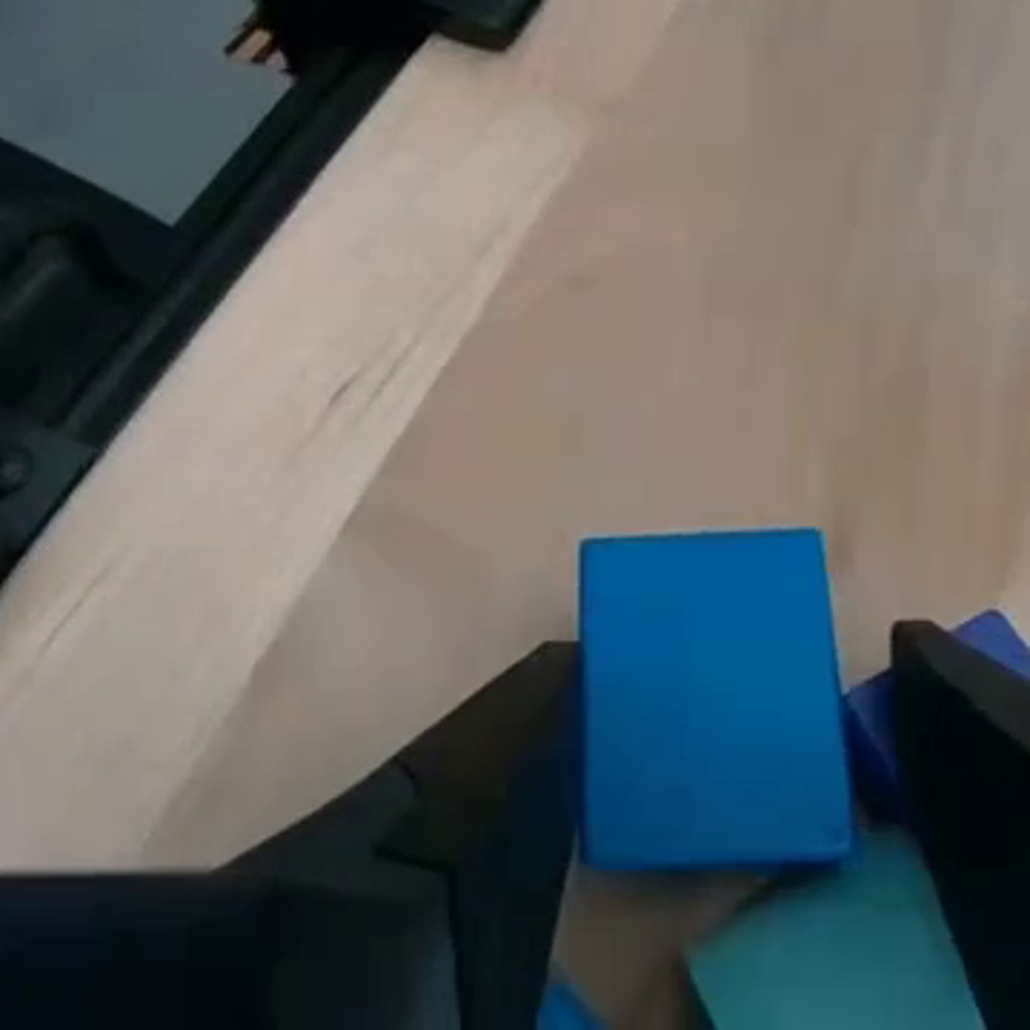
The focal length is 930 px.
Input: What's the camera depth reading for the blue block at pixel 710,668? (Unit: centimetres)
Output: I'd say 9.4 centimetres.
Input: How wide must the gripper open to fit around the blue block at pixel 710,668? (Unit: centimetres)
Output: I'd put it at 2.6 centimetres.
